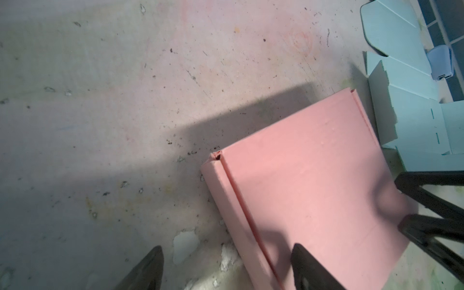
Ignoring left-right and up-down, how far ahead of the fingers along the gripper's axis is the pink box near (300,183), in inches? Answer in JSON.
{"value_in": 1.1}
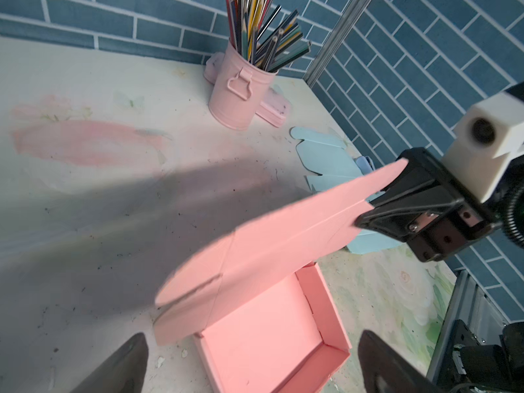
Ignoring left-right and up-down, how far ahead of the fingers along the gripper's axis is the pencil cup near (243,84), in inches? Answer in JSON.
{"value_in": 14.3}
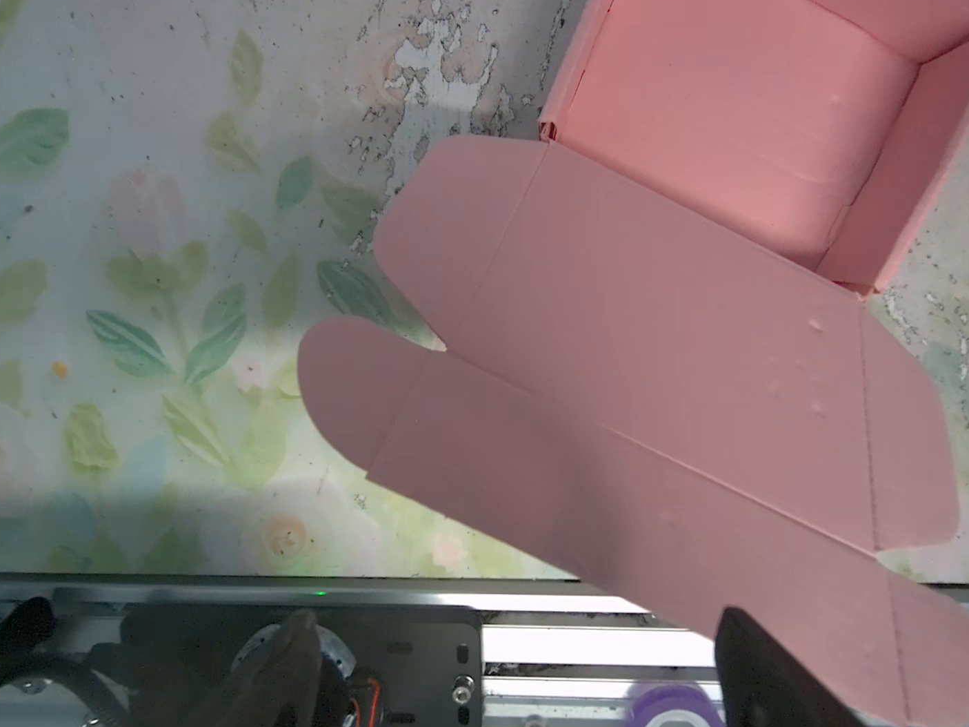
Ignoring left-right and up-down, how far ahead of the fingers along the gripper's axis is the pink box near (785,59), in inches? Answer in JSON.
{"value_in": 7.5}
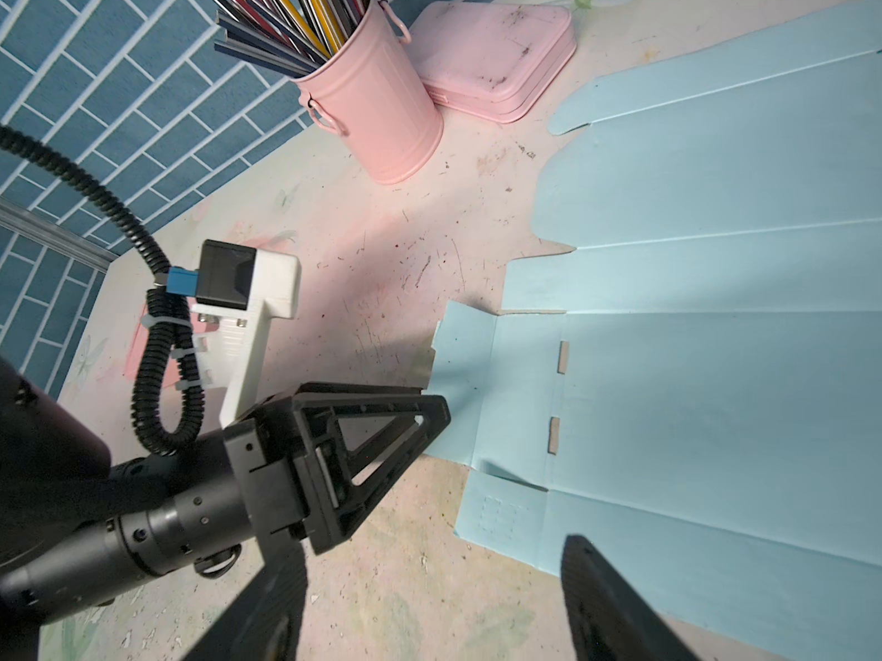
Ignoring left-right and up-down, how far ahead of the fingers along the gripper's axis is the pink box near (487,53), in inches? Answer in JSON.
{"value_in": 13.2}
